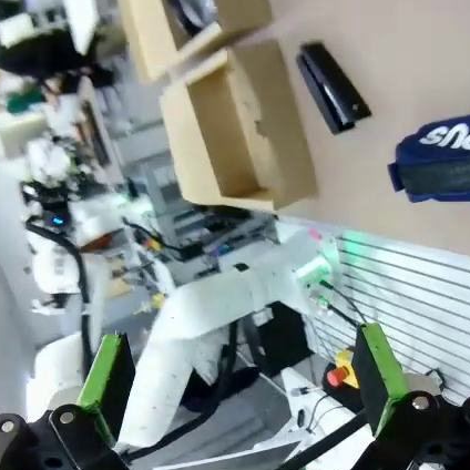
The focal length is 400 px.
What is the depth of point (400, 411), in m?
0.089
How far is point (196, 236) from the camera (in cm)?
254.6
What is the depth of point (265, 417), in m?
3.312
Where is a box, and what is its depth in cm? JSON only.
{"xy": [238, 147], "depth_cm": 74.3}
